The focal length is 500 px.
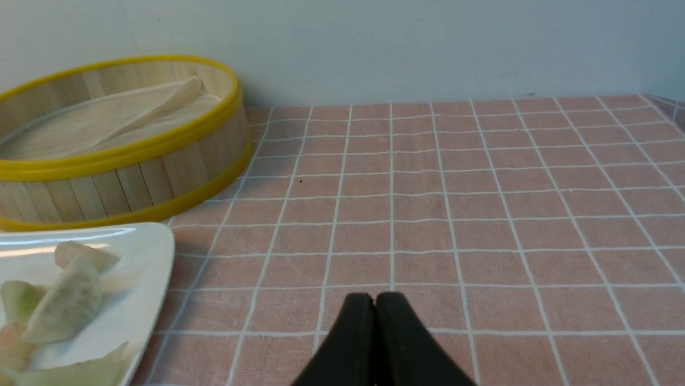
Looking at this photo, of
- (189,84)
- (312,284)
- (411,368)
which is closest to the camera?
(411,368)

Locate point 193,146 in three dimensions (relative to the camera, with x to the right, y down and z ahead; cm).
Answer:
(-12.8, -4.0, 44.1)

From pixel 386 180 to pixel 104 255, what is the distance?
24.2 cm

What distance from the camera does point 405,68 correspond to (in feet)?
1.95

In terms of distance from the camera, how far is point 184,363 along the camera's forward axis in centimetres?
31.0

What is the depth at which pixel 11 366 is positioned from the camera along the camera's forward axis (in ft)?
1.00

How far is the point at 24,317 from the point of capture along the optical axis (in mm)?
340

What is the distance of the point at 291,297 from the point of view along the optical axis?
1.145ft

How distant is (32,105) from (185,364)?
0.41 metres

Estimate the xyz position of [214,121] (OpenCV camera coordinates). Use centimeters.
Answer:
(-11.4, -6.3, 45.5)

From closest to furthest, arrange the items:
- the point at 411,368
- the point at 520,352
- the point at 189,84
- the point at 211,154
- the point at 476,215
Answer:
the point at 411,368 → the point at 520,352 → the point at 476,215 → the point at 211,154 → the point at 189,84

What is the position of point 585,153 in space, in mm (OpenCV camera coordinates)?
(233, -38, 479)

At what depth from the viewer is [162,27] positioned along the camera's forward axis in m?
0.60

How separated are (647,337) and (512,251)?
0.337 feet

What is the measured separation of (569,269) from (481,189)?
11.5cm

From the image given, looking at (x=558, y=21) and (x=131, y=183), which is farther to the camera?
(x=558, y=21)

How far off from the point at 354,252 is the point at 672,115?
0.43m

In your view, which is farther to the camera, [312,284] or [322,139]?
[322,139]

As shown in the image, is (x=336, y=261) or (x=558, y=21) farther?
(x=558, y=21)

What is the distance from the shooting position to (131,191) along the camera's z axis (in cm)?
42.1

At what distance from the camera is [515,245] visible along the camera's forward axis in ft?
1.23

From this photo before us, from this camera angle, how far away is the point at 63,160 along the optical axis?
15.59 inches

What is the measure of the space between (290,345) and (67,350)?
0.14m
